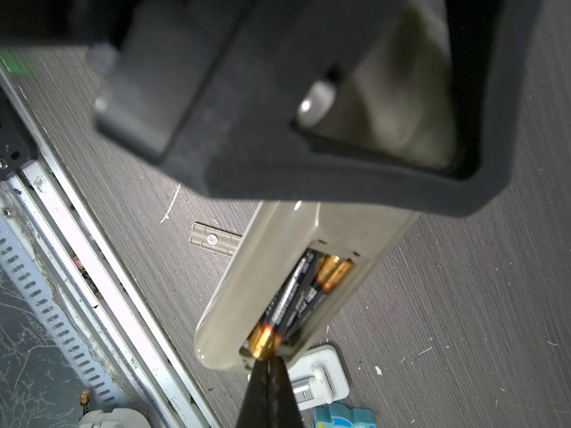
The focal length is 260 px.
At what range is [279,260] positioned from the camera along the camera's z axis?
78mm

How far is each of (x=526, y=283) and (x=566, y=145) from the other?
13.4 centimetres

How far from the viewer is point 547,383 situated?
1.047ft

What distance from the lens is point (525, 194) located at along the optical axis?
27.2cm

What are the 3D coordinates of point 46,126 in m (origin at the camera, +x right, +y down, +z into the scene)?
(-0.249, -0.086, 0.251)

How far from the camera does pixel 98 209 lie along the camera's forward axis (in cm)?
26.9

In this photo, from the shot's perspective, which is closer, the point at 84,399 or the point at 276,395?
the point at 276,395

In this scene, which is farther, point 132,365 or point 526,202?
point 132,365

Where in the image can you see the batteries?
(299, 296)

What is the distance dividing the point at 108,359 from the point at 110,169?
0.22 m

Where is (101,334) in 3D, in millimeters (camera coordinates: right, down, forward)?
(-223, 137, 295)

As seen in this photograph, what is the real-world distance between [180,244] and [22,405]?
0.31 metres

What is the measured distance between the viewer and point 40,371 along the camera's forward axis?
304 millimetres

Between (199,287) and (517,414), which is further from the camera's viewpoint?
(517,414)

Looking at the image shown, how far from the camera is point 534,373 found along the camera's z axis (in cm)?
31.6

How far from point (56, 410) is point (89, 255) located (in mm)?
217

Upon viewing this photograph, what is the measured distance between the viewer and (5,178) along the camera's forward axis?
25.4 centimetres

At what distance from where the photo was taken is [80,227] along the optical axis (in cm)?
27.4
